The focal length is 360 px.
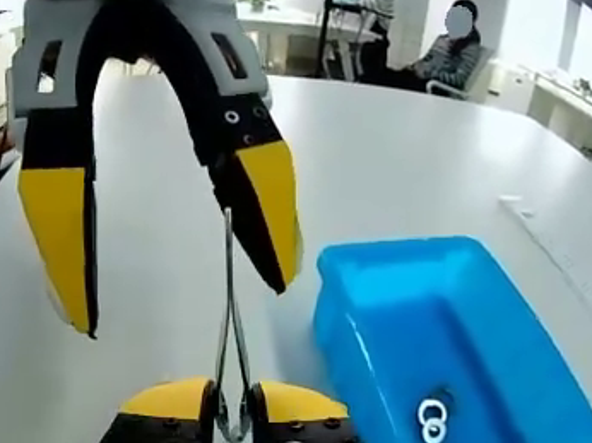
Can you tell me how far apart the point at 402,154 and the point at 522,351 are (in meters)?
0.323

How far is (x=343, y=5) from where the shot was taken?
1613 millimetres

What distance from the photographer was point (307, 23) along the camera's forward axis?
2.026 meters

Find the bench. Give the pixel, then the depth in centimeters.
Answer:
[406,166], 42.6 centimeters

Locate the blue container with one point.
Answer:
[363,315]

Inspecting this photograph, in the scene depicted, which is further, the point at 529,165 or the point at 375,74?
the point at 375,74

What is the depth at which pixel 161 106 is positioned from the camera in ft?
1.592

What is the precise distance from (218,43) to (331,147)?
0.316 m

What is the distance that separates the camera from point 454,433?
164mm

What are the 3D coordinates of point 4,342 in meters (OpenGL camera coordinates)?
(-0.169, -0.075, -0.154)

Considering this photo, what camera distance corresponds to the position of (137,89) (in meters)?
0.548

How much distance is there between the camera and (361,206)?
338 mm

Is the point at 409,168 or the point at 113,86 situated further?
the point at 113,86

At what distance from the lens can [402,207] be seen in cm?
34.7

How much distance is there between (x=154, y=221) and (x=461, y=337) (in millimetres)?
245

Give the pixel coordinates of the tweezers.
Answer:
[231,296]

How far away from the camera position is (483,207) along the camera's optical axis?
14.92 inches

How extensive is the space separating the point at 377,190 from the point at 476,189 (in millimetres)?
154

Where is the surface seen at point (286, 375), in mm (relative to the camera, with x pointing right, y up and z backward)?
(-3, -84, -186)
